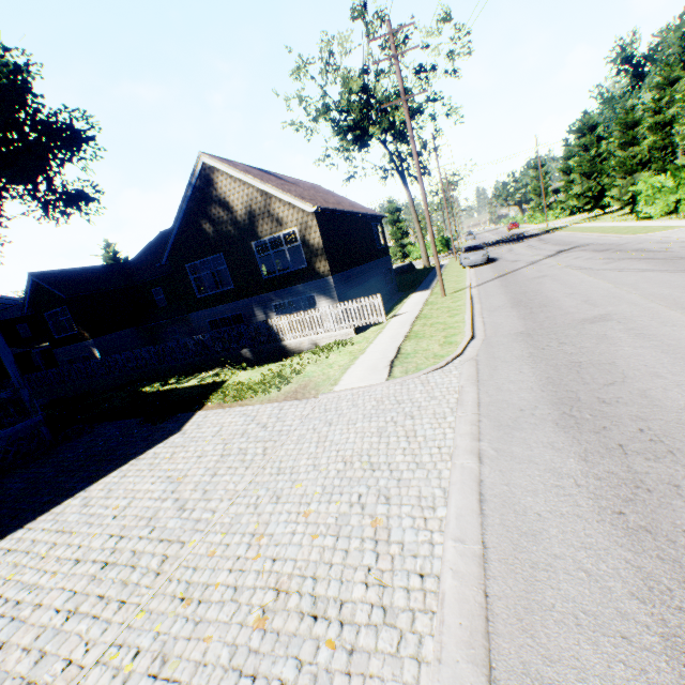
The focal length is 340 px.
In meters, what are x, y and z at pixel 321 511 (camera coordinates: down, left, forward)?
(2.19, 0.27, 4.45)

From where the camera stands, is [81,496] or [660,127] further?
[660,127]

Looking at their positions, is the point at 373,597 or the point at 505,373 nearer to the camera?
the point at 373,597

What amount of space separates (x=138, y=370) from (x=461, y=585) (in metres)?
22.9

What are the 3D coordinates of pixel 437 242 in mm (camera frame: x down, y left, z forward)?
(-15696, -14857, 53719)

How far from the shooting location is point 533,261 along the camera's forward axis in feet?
68.4

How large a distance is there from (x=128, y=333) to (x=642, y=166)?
49.2 metres

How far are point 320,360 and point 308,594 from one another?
8.83 meters

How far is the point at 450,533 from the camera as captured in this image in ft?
11.9

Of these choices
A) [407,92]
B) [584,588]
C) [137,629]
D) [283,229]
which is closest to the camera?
[584,588]

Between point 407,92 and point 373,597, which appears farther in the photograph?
point 407,92

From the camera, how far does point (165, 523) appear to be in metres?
5.21

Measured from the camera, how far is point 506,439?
16.1 feet

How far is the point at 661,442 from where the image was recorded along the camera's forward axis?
4.07 m

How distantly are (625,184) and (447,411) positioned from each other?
4074cm

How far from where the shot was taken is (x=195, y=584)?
3900 mm

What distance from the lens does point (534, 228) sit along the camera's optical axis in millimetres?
54250

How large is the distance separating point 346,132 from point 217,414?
113ft

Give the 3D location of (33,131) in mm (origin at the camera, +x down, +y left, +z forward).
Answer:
(-15179, 22173, 24594)

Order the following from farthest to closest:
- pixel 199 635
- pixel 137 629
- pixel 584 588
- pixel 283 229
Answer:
pixel 283 229 > pixel 137 629 > pixel 199 635 > pixel 584 588

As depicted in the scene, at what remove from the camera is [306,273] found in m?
18.4

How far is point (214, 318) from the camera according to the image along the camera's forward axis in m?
21.3

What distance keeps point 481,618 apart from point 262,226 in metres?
18.6
